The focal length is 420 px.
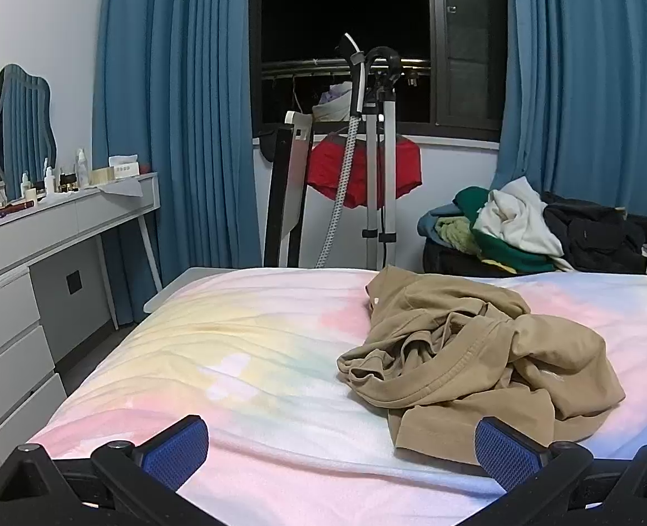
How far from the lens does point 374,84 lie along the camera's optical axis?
114.2cm

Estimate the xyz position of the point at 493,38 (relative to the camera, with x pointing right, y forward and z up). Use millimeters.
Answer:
(756, 1600, 1067)

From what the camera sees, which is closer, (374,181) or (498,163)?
(374,181)

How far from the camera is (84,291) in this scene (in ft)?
5.72

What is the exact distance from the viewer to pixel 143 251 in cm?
184.4

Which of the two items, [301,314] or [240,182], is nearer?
[301,314]

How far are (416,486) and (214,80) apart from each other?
1788 mm

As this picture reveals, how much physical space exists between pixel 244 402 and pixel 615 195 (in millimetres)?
1866

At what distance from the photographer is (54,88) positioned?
1.42 m

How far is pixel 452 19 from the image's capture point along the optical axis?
1615mm

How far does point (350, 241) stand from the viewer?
1707 millimetres

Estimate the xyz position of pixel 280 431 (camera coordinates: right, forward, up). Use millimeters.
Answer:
(-38, 334, -143)

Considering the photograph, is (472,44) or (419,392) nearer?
(419,392)

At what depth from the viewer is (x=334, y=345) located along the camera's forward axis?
1.542 feet

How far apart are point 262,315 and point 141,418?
0.22m

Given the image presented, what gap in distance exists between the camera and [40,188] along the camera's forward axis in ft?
4.39

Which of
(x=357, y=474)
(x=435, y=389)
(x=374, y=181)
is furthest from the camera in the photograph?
(x=374, y=181)

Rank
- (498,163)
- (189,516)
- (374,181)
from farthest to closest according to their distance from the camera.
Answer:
(498,163) > (374,181) > (189,516)

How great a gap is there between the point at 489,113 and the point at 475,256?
79.9 centimetres

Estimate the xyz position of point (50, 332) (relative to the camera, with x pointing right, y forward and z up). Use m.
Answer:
(-1.191, 1.503, -0.254)

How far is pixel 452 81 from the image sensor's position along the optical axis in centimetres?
170.7

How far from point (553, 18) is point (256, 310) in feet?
5.66

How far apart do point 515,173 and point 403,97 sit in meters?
0.66
